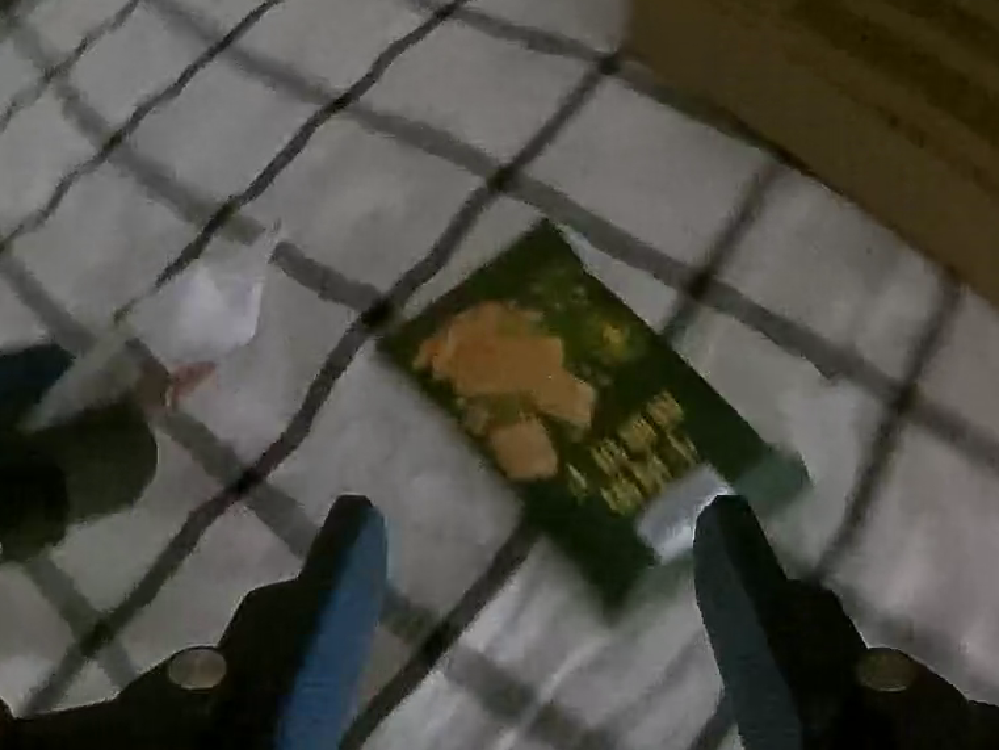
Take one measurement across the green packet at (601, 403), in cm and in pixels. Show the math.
Physical size: about 4.5 cm
Edges: (513, 486), (667, 343)
Size in the image = sqrt((667 - 513)^2 + (486 - 343)^2) = 210 px
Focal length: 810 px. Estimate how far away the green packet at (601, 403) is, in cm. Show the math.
Depth = focal length * physical size / size in the image = 810 * 4.5 / 210 = 17.4 cm
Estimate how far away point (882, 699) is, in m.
0.070
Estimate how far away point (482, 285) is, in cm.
19.1
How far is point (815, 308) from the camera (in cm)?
18.9
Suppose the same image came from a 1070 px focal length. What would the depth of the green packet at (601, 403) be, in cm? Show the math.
Depth = focal length * physical size / size in the image = 1070 * 4.5 / 210 = 22.9 cm
